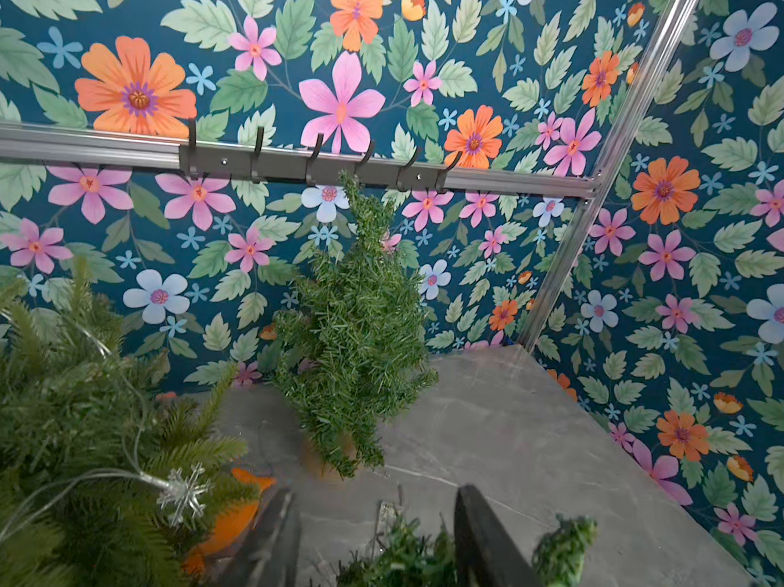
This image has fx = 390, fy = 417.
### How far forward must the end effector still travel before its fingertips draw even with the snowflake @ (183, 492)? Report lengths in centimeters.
Around 8.7 centimeters

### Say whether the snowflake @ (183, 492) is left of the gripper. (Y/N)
Y

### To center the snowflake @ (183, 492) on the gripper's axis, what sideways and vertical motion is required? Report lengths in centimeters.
11.5 centimeters to the left, 11.3 centimeters down

